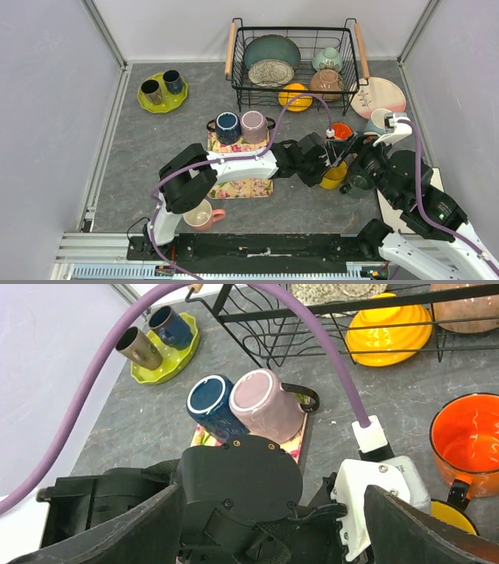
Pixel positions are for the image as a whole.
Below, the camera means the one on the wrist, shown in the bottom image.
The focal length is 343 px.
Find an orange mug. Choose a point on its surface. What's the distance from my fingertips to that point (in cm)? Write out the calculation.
Where the fingertips would meet: pixel (274, 492), depth ≈ 14.9 cm
Orange mug: pixel (481, 445), depth ≈ 39.0 cm
Ahead = object depth - fingertip depth = 39.0 - 14.9 = 24.1 cm
Right of the fingertips ≈ 23.5 cm
Down from the fingertips ≈ -2.0 cm
Distance = sqrt(ahead^2 + right^2 + down^2) = sqrt(24.1^2 + 23.5^2 + (-2.0)^2) = 33.7 cm
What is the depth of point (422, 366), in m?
0.485
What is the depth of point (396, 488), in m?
0.208
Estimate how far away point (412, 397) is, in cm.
47.1
